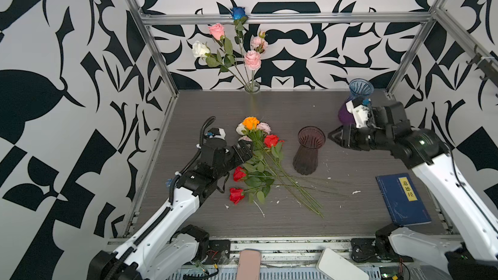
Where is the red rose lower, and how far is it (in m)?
(236, 194), 0.838 m
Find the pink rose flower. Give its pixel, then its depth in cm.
(218, 30), 84.2 cm
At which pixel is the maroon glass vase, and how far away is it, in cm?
(310, 138), 84.4 cm
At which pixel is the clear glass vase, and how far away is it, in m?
(251, 87), 0.999 m
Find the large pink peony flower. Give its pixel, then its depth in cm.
(252, 58), 88.1 cm
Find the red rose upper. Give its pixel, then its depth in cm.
(271, 141), 97.8 cm
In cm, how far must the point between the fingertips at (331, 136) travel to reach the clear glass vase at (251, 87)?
44.3
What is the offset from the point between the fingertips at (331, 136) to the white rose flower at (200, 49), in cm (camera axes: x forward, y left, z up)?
6.0, 42.6, 28.6
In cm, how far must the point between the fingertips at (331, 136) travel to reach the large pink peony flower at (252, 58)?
42.3
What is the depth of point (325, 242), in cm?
78.6
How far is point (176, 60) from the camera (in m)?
1.142
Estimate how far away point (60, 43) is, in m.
0.607
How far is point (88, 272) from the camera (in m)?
0.402
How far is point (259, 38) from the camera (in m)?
0.929
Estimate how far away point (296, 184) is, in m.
0.898
